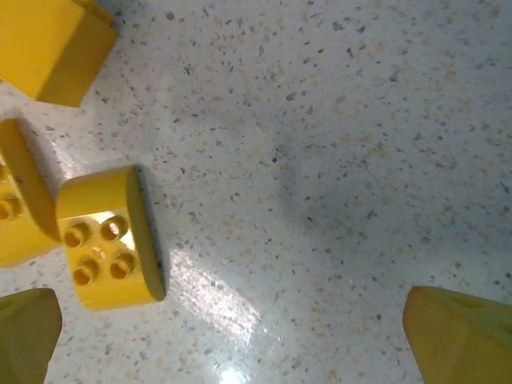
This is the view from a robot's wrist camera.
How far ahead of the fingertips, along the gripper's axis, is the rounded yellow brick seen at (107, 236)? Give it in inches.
1.9
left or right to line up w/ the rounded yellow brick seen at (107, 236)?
left
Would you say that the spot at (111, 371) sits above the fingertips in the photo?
no
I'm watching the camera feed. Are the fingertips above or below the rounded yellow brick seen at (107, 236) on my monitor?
below
